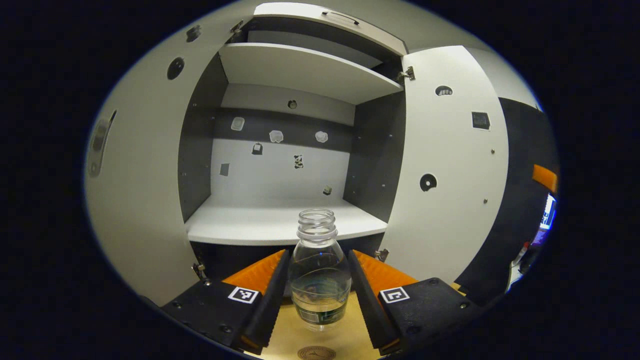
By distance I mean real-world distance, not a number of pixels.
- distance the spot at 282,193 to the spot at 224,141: 27 centimetres
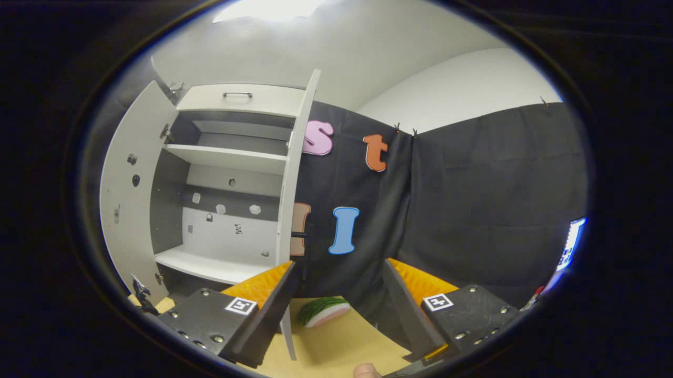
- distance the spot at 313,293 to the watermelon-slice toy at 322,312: 29 centimetres
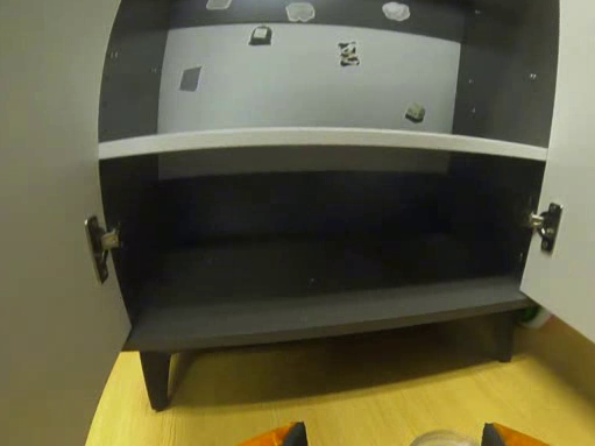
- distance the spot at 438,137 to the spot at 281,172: 29 centimetres
